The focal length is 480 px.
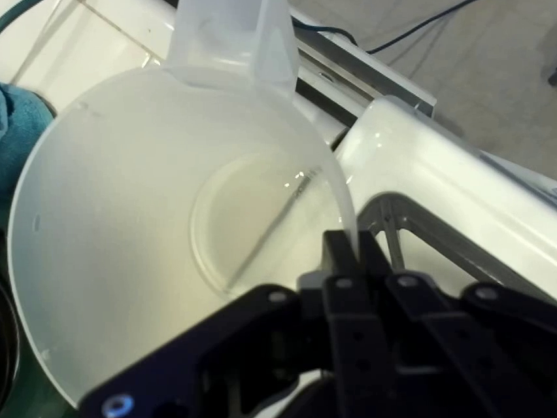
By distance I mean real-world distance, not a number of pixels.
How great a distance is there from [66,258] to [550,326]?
0.575 ft

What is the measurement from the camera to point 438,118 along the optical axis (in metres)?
1.228

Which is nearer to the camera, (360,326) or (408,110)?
(360,326)

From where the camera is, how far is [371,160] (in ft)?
1.150

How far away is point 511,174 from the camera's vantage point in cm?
34.2

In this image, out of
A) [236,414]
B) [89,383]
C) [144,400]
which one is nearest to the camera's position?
[144,400]

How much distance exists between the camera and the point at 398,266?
324 mm

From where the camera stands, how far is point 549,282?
32.0 centimetres

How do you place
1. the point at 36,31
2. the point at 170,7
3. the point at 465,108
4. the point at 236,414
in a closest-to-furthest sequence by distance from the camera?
the point at 236,414 → the point at 170,7 → the point at 36,31 → the point at 465,108

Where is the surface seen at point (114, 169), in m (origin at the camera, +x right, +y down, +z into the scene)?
(-0.070, -0.017, 0.203)

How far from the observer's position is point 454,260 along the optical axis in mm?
337

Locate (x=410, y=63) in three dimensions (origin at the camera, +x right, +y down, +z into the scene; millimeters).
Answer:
(341, -375, 1247)

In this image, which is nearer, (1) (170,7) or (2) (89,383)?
(2) (89,383)

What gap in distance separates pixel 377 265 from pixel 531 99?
121.3 centimetres

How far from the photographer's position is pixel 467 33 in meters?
1.209

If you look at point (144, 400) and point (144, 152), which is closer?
point (144, 400)

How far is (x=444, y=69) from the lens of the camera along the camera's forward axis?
122.5 centimetres

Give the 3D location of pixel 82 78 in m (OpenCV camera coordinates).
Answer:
(-0.176, -0.117, 0.422)

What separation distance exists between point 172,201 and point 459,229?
20.9 cm

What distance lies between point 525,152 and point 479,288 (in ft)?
3.916

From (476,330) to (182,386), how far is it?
0.061 meters

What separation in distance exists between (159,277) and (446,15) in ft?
4.022

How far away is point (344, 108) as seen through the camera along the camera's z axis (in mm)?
373
